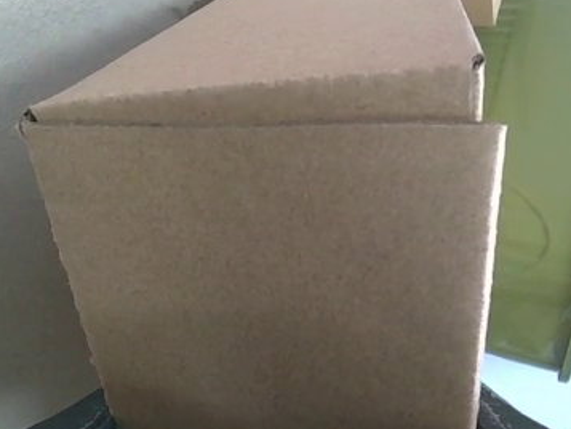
Input: Work out how far the point at [416, 386] is from the camera's viewpoint. [centimetres] Spell it out.
Output: nine centimetres
Input: Distance of the point at [175, 232] from the lens, in centimetres? Spell it out.
Output: nine centimetres
Input: Between the point at [55, 296] and the point at [394, 167], which is nearer the lens?
Output: the point at [394, 167]
Input: Distance, the point at [55, 296] to the point at [416, 386], in centimetres? Spell it out.
Output: thirteen centimetres
Input: Depth to the point at [301, 79], please. [centimetres] Spell it out.
Output: eight centimetres
